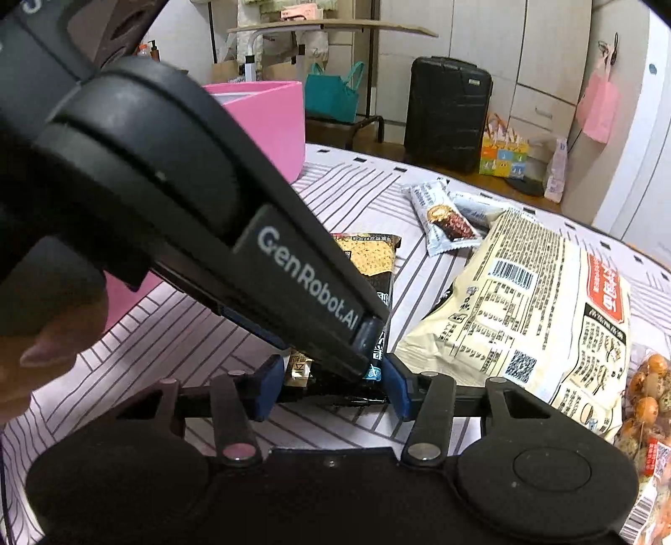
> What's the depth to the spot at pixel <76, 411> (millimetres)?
143 mm
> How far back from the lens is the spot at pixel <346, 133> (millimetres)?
1313 mm
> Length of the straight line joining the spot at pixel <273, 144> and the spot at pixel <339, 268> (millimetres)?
252 mm
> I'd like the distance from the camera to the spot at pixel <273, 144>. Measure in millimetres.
274 mm
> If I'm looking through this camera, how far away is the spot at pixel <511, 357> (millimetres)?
142 mm
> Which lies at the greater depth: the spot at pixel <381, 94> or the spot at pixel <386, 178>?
the spot at pixel <381, 94>
